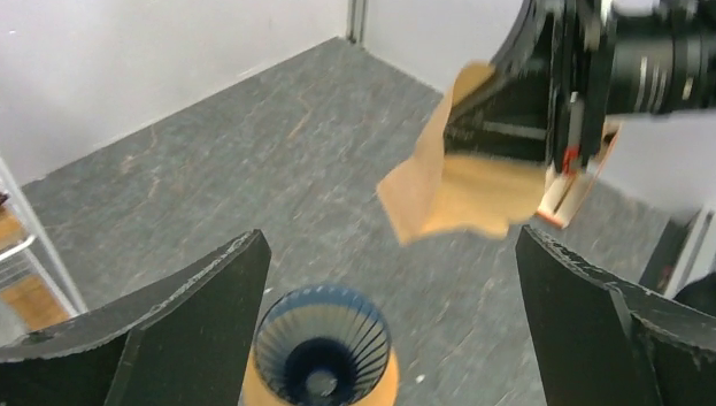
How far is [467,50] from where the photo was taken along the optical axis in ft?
2.913

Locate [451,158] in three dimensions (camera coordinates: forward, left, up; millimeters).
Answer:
(289, -55, 27)

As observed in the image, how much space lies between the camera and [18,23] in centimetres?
58.2

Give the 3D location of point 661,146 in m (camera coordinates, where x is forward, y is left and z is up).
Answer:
(0.742, -0.480, 0.089)

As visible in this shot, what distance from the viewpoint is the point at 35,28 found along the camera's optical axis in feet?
1.958

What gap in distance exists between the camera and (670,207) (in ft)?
2.484

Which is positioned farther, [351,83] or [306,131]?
[351,83]

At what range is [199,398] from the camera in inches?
4.05

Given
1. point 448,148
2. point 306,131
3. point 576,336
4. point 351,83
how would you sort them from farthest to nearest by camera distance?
point 351,83 → point 306,131 → point 448,148 → point 576,336

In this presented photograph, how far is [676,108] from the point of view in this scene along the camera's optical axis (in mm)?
239

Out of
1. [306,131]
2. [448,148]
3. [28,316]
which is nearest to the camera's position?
[448,148]

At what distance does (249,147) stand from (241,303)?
0.662 m

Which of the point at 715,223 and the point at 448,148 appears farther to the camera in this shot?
the point at 715,223

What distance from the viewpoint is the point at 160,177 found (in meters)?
0.712

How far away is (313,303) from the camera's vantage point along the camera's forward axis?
39.2cm

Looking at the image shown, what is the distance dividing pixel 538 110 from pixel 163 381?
0.245 meters

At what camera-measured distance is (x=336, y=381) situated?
16.22 inches

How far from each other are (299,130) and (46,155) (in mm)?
346

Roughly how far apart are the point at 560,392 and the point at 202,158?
2.286 feet

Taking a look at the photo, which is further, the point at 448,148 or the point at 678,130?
the point at 678,130

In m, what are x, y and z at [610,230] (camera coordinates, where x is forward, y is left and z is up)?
(0.710, -0.375, -0.041)

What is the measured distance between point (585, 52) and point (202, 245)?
0.527 metres

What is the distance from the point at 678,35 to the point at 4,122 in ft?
2.333
